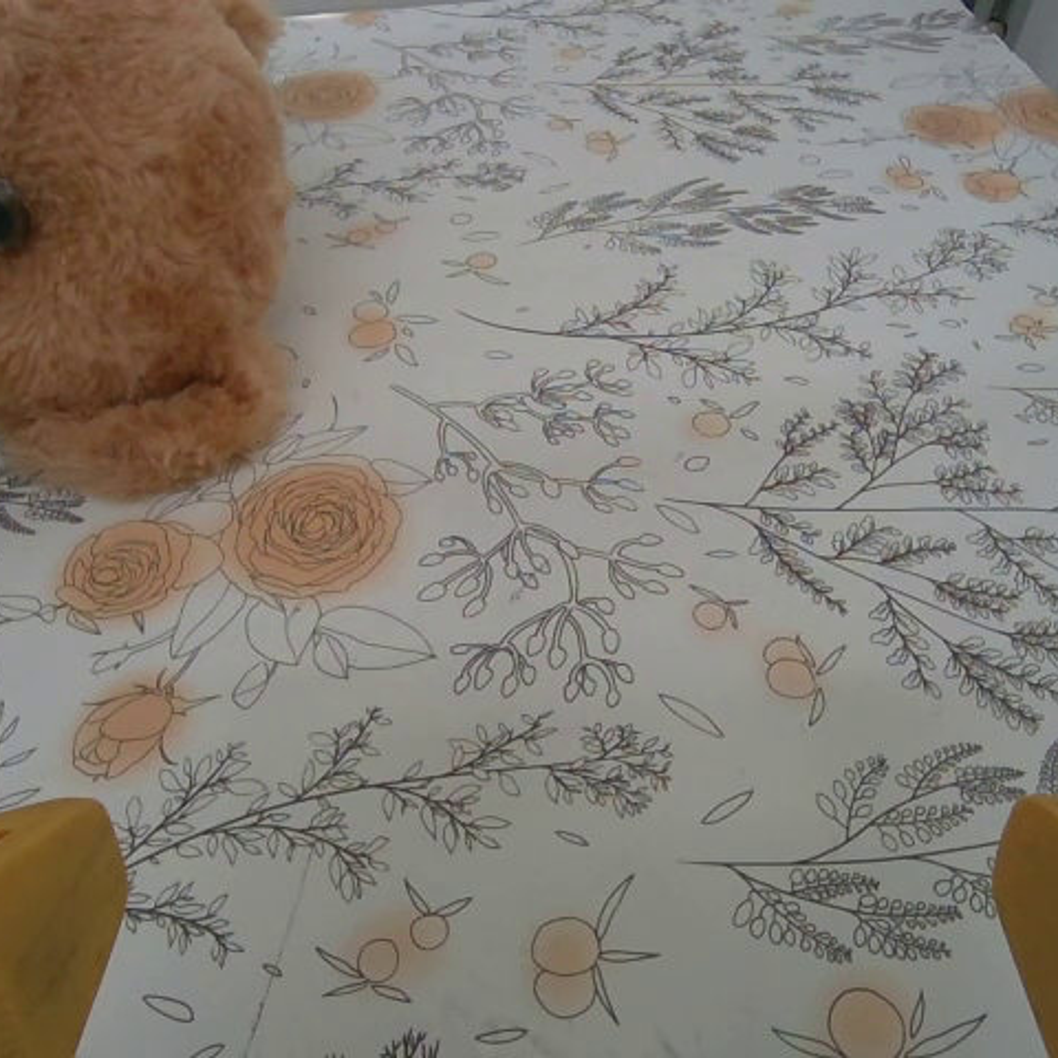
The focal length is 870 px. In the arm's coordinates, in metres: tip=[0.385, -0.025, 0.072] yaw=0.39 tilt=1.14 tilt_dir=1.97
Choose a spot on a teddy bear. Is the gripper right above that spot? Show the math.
Teddy bear: pixel (69, 188)
Going straight down, the gripper lands at: (568, 970)
Offset right in the picture ≈ -0.093 m
Offset up in the picture ≈ 0.123 m
Picture right, in the arm's axes = (cos(yaw), sin(yaw)) = (cos(0.39), sin(0.39)) = (0.925, 0.380)
Picture up, in the arm's axes = (-sin(yaw), cos(yaw)) = (-0.380, 0.925)
Move = offset right × picture right + offset up × picture up = -0.093 × (0.925, 0.380) + 0.123 × (-0.380, 0.925) = (-0.133, 0.078) m
Target = tip + move = (0.385, -0.025) + (-0.133, 0.078) = (0.252, 0.053) m
Length of the move = √((-0.133)² + 0.078²) = 0.154 m
Lined up (within 0.02 m)? 0.154 ≥ 0.02, so no
